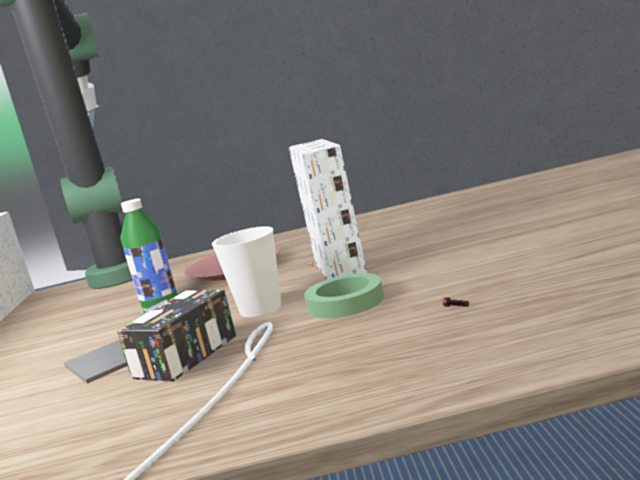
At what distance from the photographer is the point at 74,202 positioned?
4.220 ft

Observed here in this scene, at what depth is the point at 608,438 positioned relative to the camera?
74.07 inches

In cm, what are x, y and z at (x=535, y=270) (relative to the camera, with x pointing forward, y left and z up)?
(88.7, -28.4, -4.0)

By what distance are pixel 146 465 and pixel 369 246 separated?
0.661 metres

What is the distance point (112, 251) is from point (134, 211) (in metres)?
0.269

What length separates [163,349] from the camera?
0.782 meters

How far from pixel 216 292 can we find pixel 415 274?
11.58 inches

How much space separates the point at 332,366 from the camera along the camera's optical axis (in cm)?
73.6

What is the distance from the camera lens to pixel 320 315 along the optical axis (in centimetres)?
89.0

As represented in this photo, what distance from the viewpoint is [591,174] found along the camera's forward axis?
1.352m

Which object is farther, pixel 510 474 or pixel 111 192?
pixel 510 474

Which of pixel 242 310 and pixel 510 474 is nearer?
pixel 242 310

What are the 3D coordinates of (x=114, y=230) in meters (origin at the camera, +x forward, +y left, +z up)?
(1.334, 0.407, 0.019)

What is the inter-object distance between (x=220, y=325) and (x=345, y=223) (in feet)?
0.814

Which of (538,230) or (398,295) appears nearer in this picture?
(398,295)

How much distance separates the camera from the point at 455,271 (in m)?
0.955

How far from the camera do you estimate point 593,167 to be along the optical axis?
1.410 metres
